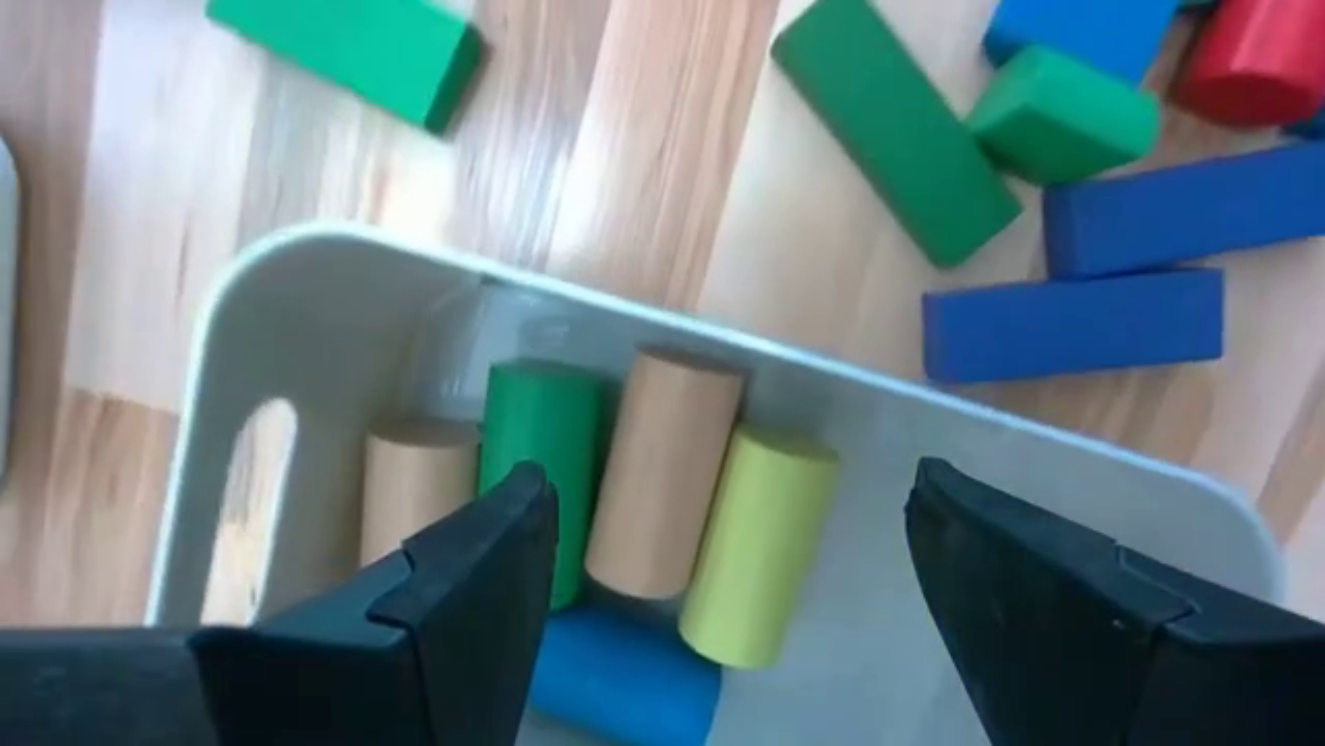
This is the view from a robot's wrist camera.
The tan cylinder @ (663, 467) has a width of 2.8 centimeters.
Width-wise, the pale yellow-green cylinder @ (756, 541) comes in at 2.9 centimeters.
The physical length of the tan cylinder @ (663, 467) comes to roughly 6.0 centimeters.
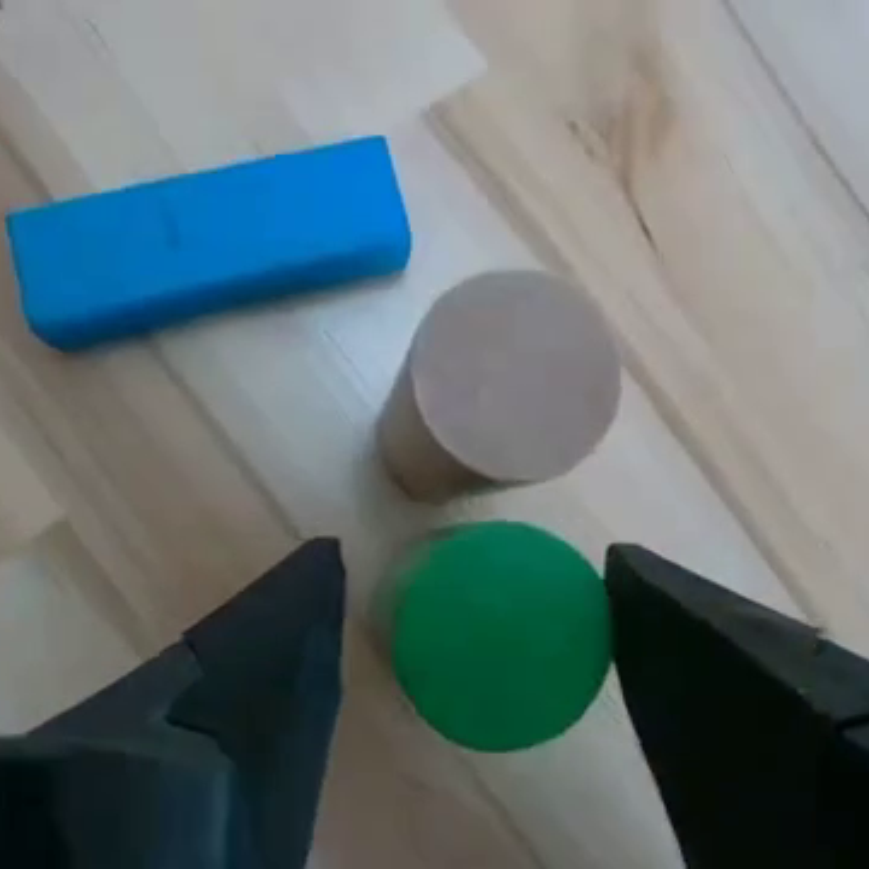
The upright green cylinder @ (505, 633) has a width of 2.9 centimeters.
Width-wise, the blue bar comes in at 2.7 centimeters.
The physical length of the blue bar comes to roughly 7.6 centimeters.
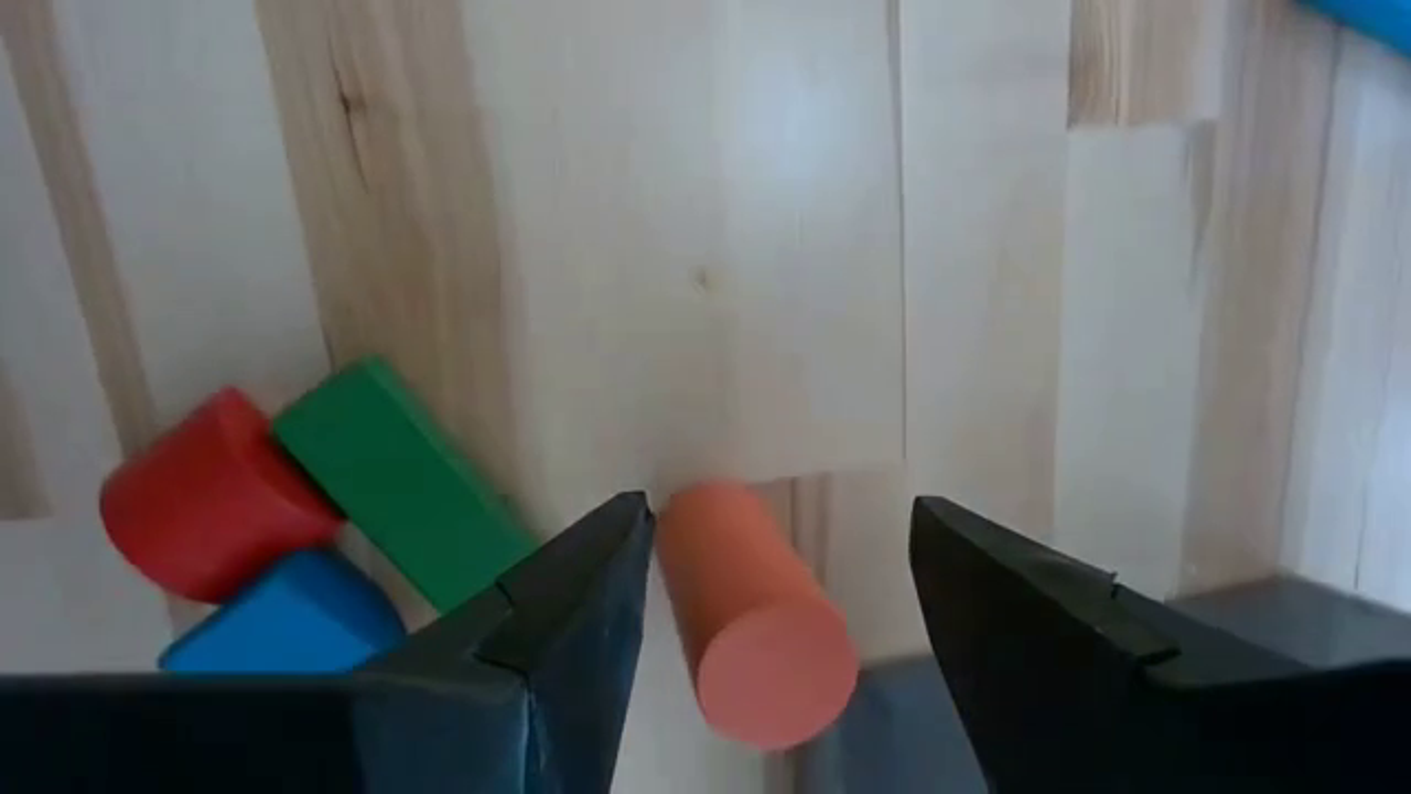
The salmon cylinder @ (752, 614) has a width of 2.8 centimeters.
